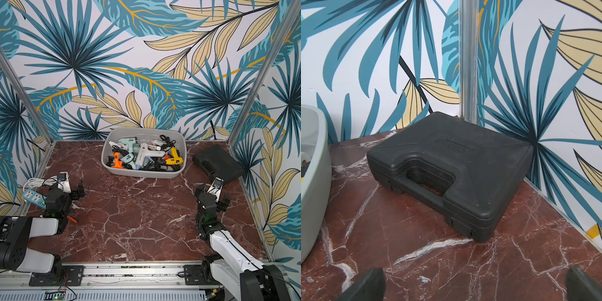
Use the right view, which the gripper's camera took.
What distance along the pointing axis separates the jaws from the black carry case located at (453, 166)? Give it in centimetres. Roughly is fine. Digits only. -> 20
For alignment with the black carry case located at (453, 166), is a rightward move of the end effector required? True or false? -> false
